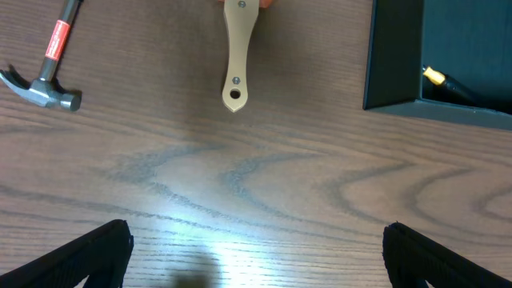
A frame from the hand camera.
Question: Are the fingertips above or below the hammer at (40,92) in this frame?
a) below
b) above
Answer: a

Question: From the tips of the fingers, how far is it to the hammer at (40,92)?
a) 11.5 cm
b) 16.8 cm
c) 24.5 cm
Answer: c

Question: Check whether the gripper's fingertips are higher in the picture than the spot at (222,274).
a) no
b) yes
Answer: b

